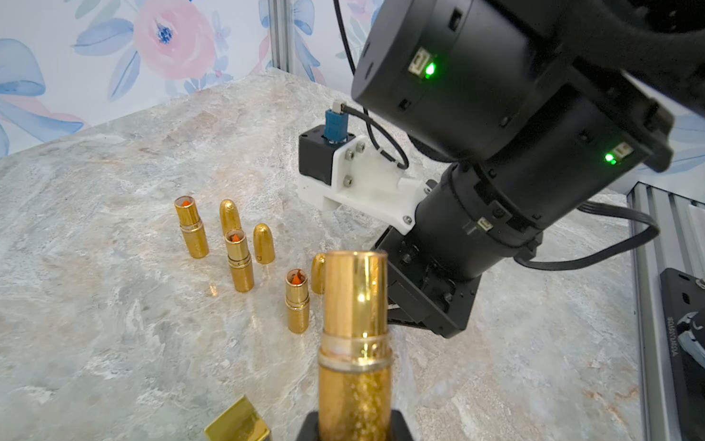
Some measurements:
the point at (x=317, y=65) distance from the point at (x=163, y=168) (centimetres): 43.0
true distance the point at (x=451, y=433) to the point at (x=464, y=196) (centimetres): 16.6
distance camera to the point at (x=451, y=433) (centimetres): 22.2
dist the point at (x=286, y=417) to the point at (x=44, y=247) (centimetres): 28.9
